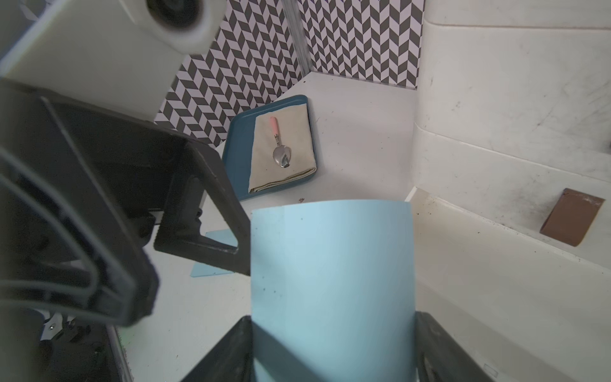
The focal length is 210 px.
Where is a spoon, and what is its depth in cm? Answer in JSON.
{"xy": [283, 150], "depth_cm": 45.9}
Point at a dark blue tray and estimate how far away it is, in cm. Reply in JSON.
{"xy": [240, 136], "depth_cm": 55.2}
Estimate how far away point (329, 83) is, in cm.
61.1
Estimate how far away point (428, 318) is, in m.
0.082
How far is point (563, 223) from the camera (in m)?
0.150
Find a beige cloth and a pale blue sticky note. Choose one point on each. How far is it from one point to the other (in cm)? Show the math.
Beige cloth: pixel (268, 175), depth ≈ 42.7 cm
Pale blue sticky note: pixel (334, 280), depth ≈ 7.6 cm
Gap in the image plane ≈ 13.0 cm
Depth gap = 42.7 − 7.6 = 35.1 cm
Distance = √(gap in the image plane² + depth gap²) = √(13.0² + 35.1²) = 37.4 cm
